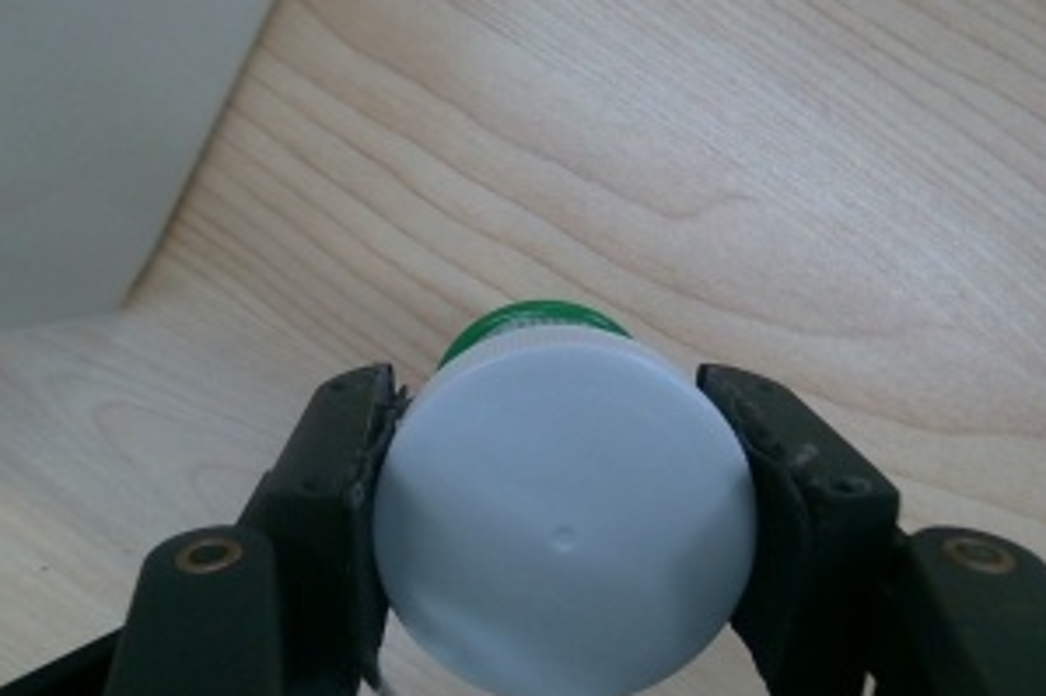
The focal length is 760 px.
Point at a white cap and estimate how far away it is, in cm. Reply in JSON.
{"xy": [564, 522], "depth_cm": 8.1}
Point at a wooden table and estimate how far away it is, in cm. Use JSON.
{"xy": [865, 159], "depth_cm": 16.6}
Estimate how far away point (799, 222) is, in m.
0.17
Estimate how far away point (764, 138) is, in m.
0.17
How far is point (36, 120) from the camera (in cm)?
12.0
